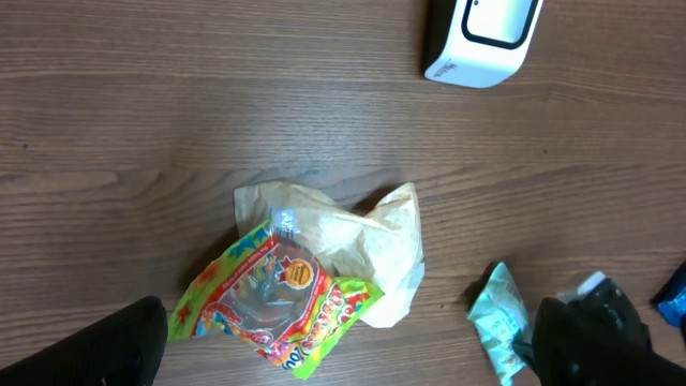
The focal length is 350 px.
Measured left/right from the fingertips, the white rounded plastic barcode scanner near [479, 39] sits 0.129 m right.
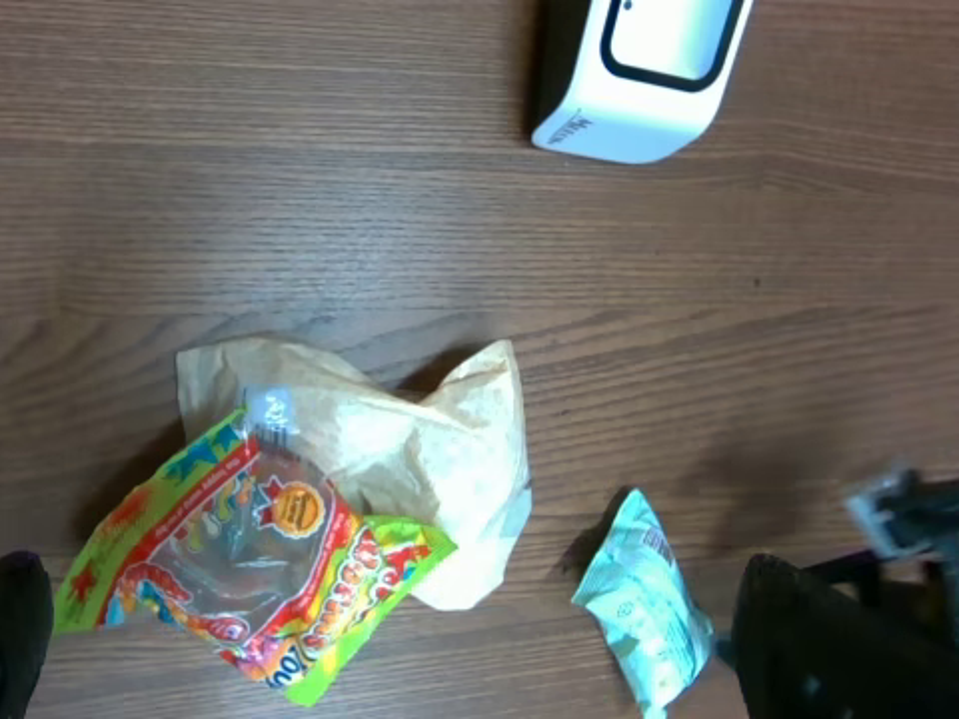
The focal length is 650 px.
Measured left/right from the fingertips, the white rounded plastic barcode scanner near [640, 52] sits 0.131 m right.
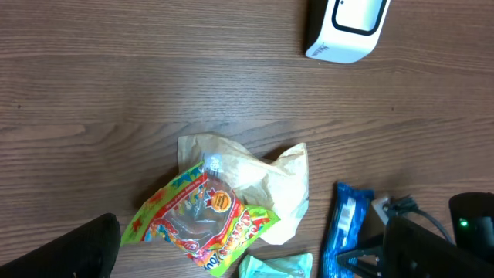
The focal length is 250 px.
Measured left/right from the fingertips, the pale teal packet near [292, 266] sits 0.066 m right.
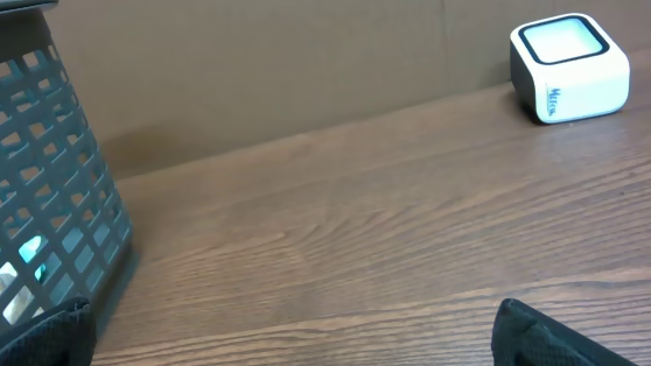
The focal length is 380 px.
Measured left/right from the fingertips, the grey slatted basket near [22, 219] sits 0.199 m left.
